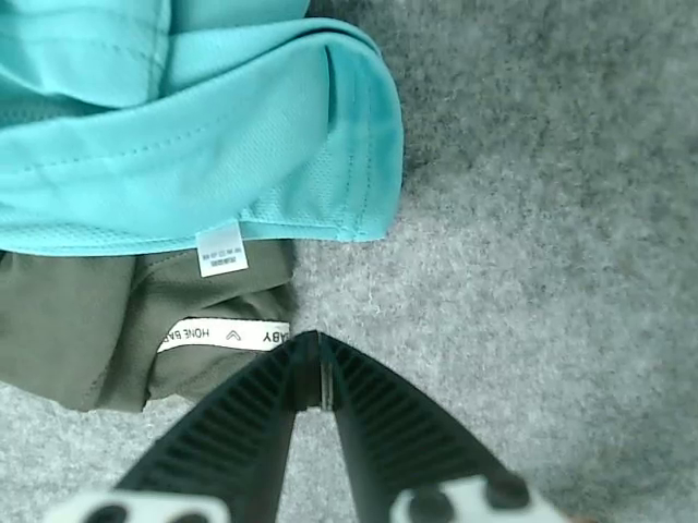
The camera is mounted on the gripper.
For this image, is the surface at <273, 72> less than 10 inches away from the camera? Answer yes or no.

Yes.

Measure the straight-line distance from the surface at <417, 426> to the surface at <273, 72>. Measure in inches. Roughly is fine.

3 inches.

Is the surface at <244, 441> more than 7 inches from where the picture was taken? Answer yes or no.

No.

